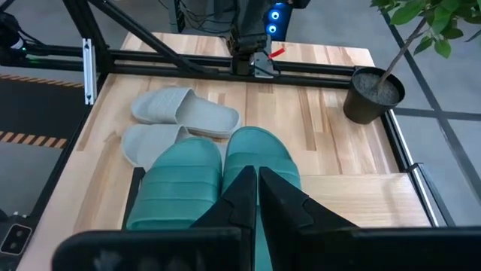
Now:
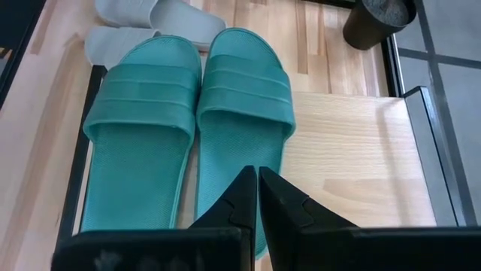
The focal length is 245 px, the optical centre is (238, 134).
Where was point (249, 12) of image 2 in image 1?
[258, 101]
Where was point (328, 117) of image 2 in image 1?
[338, 197]
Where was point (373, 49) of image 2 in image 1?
[374, 122]
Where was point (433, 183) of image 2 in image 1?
hidden
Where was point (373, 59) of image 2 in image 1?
[375, 132]
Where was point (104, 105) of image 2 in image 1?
[144, 203]
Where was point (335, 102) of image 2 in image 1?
[342, 182]
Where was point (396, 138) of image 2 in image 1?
[406, 214]
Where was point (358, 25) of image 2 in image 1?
[355, 105]
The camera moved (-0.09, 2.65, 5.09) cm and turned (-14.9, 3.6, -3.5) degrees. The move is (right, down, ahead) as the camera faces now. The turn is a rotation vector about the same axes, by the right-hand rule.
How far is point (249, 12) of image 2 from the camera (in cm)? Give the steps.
In image 1: (258, 101)
Lens distortion: small
Corrected for the turn = (258, 101) rotated by (14.9, -3.6, 3.5) degrees = (248, 33)
Disparity in y = 33 - 12 = 21 px
Pixels from centre = 33 - 134 = -101 px
Depth = (focal length × move down - pixels from centre × move ahead) / disparity = (245 × 2.65 - (-101) × 5.09) / 21 = (649.25 - (-514.09)) / 21 = 1163.34 / 21 = 55.4 cm
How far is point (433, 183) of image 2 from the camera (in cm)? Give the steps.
In image 1: hidden, so can't triangulate
Estimated depth ≈ 31.0 cm
